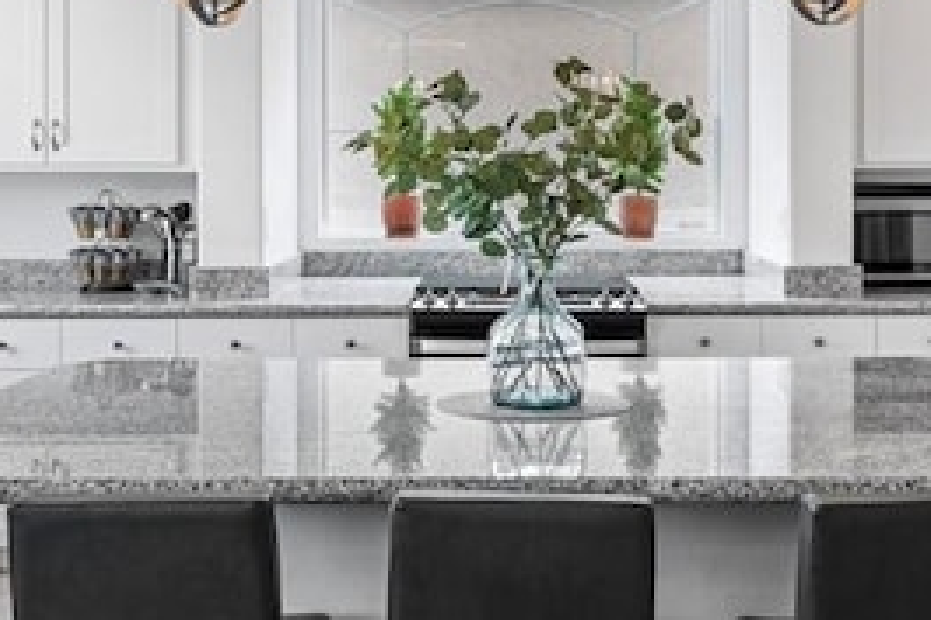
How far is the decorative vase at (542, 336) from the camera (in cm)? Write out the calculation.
Edge pixels: (536, 259), (540, 414)
Physical span ≈ 28.1 cm
Span in the image = √((540 − 536)² + (414 − 259)²) = 155 px
Focal length ≈ 1610 px
Depth = focal length × physical span ÷ span in the image = 1610 × 28.1 ÷ 155 = 291.9 cm
